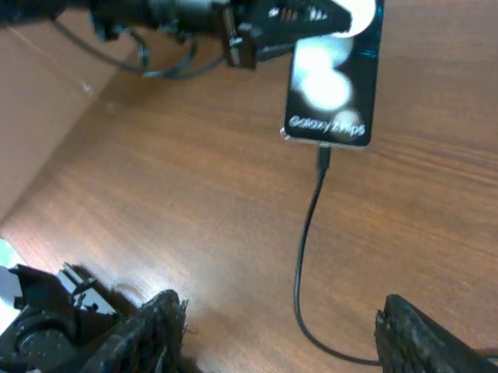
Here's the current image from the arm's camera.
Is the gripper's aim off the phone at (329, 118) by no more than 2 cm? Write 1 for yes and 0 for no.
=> 0
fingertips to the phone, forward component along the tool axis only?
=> The gripper's remaining advance to be level with the phone is 19.8 cm.
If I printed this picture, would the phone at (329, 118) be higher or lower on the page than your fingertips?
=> The phone at (329, 118) is higher in the picture.
